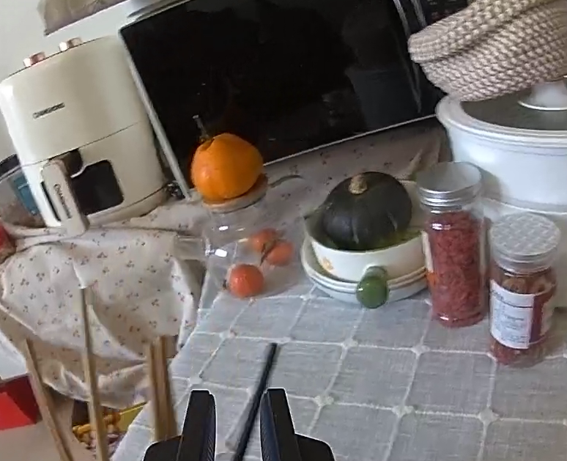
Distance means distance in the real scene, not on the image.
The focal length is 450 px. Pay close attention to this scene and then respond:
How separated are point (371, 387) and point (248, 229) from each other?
244mm

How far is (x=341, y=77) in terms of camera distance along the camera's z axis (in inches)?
22.01

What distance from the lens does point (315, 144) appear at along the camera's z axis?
596mm

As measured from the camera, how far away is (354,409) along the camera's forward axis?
14.12 inches

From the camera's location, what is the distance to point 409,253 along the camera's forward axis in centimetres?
42.3

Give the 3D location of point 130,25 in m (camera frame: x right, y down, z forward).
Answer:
(-0.180, -0.258, 0.493)

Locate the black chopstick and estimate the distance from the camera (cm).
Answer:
[246, 433], 36.5 cm

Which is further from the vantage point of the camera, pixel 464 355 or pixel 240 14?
pixel 240 14

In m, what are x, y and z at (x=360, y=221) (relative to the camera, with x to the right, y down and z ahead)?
(0.079, -0.010, 0.457)

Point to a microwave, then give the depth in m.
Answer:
(296, 67), 0.547 m

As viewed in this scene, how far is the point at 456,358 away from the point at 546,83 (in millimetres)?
265

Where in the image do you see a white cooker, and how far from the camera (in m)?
(552,169), 0.304 m

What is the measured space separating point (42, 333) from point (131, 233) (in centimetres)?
24.3

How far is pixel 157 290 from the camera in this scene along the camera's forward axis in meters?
0.656

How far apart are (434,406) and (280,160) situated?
1.232ft

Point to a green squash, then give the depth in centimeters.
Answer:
[365,242], 45.5 centimeters

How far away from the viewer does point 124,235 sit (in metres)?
0.640

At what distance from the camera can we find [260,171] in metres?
0.505

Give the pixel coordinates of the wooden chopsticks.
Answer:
(91, 382)

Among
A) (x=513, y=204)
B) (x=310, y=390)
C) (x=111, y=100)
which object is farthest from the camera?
(x=111, y=100)

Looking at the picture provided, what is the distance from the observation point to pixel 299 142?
59.2 cm
